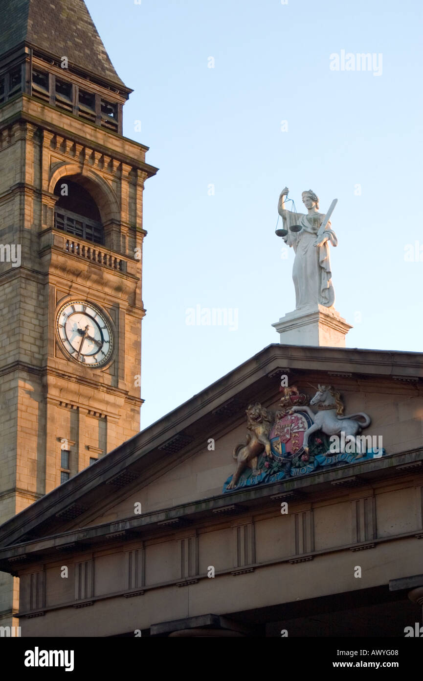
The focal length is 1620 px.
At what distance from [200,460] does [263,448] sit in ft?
8.77

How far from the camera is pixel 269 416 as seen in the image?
4153 cm

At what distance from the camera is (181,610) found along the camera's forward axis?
137 ft

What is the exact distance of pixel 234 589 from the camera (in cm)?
4097

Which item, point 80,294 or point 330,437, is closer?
point 330,437

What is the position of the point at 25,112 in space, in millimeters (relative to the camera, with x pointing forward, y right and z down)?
(72750, -8342, -10192)

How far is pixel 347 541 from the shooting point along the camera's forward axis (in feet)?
128

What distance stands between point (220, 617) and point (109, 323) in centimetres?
3444

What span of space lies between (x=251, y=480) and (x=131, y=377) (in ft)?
110

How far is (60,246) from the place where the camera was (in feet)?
236

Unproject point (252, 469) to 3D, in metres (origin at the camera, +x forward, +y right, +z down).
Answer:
(41.34, 1.03, 3.27)

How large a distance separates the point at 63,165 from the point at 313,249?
106 feet

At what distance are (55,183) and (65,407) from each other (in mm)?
10487

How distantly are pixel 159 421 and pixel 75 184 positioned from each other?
34644mm

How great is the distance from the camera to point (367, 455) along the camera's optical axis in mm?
38938

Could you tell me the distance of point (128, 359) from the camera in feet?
243

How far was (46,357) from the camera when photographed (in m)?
70.2

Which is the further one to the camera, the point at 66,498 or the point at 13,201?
the point at 13,201

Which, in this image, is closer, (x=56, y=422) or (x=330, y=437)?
(x=330, y=437)

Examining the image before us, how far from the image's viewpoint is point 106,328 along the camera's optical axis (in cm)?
7381
